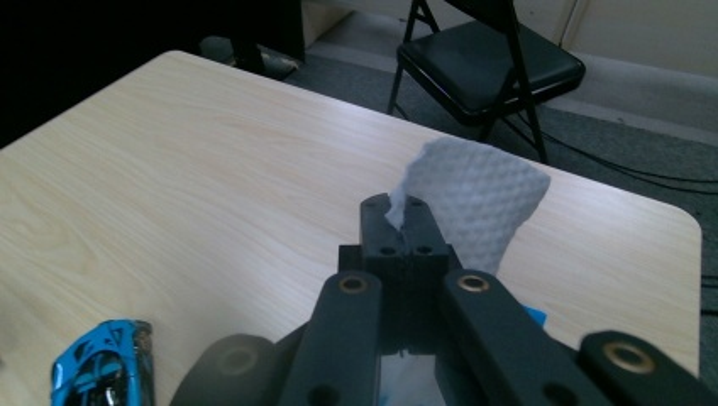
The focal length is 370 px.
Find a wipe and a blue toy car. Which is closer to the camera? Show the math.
Wipe: pixel (480, 186), depth ≈ 13.0 cm
Blue toy car: pixel (104, 376), depth ≈ 27.8 cm
Depths: 13.0 < 27.8
Closer to the camera: wipe
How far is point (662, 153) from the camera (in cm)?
136.8
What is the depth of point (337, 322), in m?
0.062
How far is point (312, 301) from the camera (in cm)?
33.3
